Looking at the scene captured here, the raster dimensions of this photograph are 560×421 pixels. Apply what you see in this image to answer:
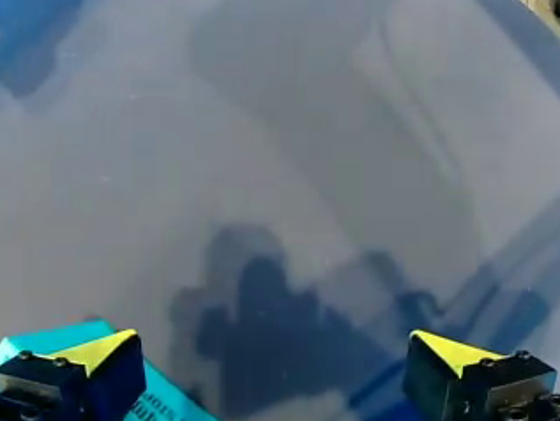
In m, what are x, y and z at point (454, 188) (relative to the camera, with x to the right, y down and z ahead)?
(0.172, -0.020, 0.339)

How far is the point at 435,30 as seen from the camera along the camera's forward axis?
1.219 feet

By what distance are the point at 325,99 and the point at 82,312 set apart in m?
0.31

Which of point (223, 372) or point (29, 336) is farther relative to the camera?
point (223, 372)

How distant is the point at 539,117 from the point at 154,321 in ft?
1.55

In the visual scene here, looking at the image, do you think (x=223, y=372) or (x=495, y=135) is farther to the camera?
(x=495, y=135)

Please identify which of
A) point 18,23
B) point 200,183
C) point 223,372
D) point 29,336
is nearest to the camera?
point 29,336

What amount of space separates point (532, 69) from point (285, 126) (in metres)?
0.33

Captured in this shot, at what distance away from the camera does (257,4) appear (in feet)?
1.21

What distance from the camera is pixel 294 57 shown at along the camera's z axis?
35.8 centimetres

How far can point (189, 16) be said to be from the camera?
1.197 feet

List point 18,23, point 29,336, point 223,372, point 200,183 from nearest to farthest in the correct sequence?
point 29,336, point 223,372, point 200,183, point 18,23

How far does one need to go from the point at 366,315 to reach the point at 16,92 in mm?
450

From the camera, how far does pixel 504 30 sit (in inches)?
14.89

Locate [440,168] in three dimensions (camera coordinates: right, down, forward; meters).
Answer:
(0.158, -0.040, 0.342)

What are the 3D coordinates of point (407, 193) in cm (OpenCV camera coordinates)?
(11.9, -1.5, 33.7)

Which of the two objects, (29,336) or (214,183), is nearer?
(29,336)

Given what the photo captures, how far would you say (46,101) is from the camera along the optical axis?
34.3 cm

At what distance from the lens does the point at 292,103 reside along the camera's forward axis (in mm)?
349

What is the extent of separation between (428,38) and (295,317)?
1.086 feet

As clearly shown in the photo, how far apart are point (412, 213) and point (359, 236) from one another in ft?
0.18

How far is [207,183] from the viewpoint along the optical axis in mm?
333

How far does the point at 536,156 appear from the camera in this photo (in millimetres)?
349
